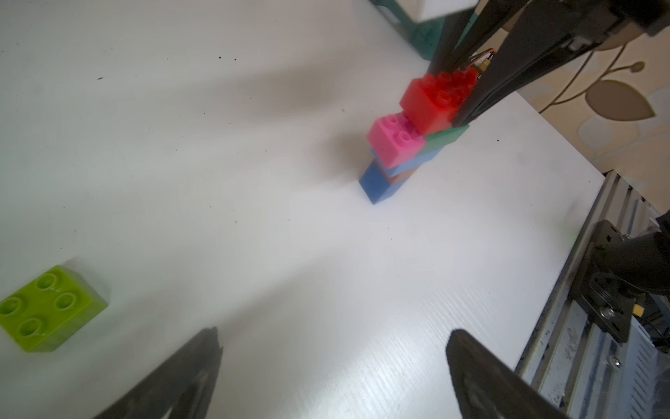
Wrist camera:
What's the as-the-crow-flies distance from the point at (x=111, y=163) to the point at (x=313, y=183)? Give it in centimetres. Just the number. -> 16.9
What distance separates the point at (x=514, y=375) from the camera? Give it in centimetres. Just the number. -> 6.9
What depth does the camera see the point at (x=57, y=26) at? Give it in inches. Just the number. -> 9.2
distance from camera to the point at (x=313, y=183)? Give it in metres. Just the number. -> 0.242
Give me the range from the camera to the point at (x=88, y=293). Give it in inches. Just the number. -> 5.6
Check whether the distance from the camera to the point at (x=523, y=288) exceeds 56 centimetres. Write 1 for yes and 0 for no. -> 0
